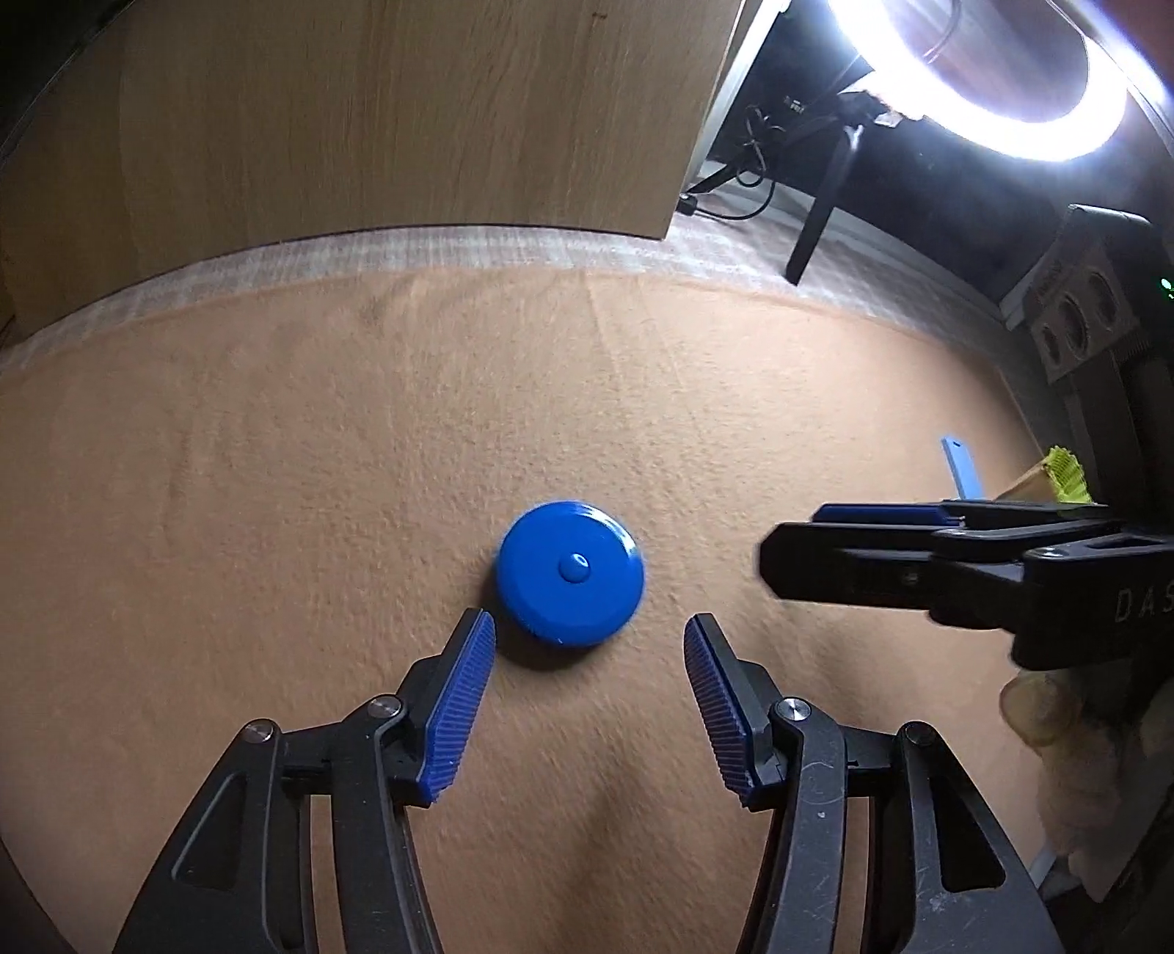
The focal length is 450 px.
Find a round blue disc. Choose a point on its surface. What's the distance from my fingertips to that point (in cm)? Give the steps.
Where the fingertips would meet: at (588, 616), depth ≈ 13.1 cm
Round blue disc: at (569, 564), depth ≈ 14.5 cm
Ahead = object depth - fingertip depth = 14.5 - 13.1 = 1.4 cm
Right of the fingertips ≈ -0.6 cm
Down from the fingertips ≈ -1.3 cm
Total distance = √(ahead² + right² + down²) = √(1.4² + (-0.6)² + (-1.3)²) = 2.0 cm
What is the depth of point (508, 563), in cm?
14.1
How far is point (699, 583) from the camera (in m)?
0.170
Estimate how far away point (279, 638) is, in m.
0.121
